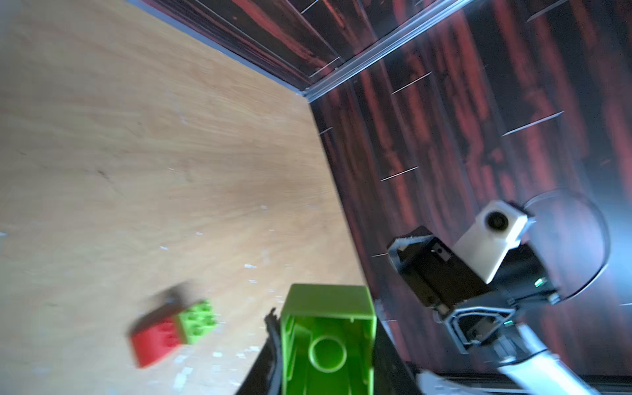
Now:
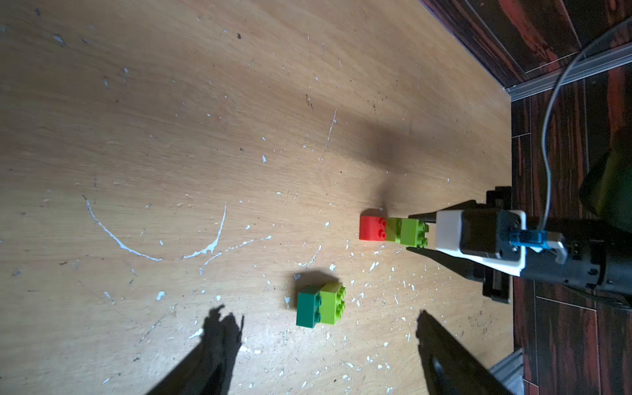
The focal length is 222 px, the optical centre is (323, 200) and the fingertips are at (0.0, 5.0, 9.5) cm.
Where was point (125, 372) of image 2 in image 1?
out of view
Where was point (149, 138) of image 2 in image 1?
out of view
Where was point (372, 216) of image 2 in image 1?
[153, 326]
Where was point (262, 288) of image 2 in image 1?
out of view
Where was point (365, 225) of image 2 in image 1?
[143, 345]
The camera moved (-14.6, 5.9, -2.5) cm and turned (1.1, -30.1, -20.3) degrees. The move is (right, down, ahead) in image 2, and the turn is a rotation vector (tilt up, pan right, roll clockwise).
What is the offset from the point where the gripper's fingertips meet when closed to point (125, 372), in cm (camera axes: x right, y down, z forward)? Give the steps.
Match in image 1: out of view, so can't triangulate
Estimated depth ≈ 17.7 cm
Right of the camera ≈ -15.9 cm
Down from the camera ≈ 12.9 cm
From the fingertips = (right, down, depth) − fingertips = (-15.9, 12.9, 17.7) − (0.0, 5.0, 9.5) = (-15.9, 7.9, 8.2) cm
If I closed now, would that point be between the fingertips? no
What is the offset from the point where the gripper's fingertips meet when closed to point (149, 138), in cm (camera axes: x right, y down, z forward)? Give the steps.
Match in image 1: out of view, so can't triangulate
Estimated depth ≈ 19.1 cm
Right of the camera ≈ -15.0 cm
Down from the camera ≈ -5.0 cm
From the fingertips = (right, down, depth) − fingertips = (-15.0, -5.0, 19.1) − (0.0, 5.0, 9.5) = (-15.0, -10.0, 9.6) cm
If I closed now, would that point be between the fingertips? no
